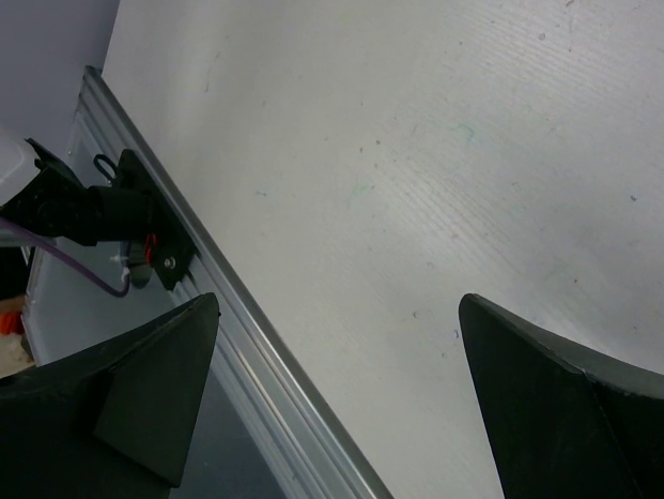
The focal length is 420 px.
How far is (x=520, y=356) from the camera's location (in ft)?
0.326

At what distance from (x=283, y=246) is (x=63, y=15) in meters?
0.497

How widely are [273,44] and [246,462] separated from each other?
387 millimetres

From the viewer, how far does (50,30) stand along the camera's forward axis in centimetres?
57.9

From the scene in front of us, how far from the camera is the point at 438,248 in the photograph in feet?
0.880

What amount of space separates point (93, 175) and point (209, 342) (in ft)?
1.961

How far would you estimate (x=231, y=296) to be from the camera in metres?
0.413

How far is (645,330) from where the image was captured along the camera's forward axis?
19.7cm

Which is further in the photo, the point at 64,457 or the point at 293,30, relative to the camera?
the point at 293,30

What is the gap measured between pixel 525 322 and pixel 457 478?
0.200 metres

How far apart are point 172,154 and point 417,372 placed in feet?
1.211

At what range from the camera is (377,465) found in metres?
0.305

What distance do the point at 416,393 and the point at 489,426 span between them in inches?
6.60

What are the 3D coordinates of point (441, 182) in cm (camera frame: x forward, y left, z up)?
(26.6, -6.9, 4.2)

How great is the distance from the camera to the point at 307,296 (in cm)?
34.8

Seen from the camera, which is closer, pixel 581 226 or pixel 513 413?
pixel 513 413

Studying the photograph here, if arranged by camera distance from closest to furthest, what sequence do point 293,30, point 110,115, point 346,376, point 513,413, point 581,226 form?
point 513,413, point 581,226, point 346,376, point 293,30, point 110,115

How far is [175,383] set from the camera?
0.112m

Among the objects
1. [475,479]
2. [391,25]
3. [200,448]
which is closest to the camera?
[475,479]

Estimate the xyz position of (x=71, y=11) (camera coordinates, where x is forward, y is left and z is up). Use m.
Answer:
(0.577, 0.355, 0.324)

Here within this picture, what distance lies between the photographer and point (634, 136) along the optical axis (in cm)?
19.8

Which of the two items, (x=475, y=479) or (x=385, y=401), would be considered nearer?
(x=475, y=479)

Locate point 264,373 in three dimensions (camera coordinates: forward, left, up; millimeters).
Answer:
(385, 62, -113)
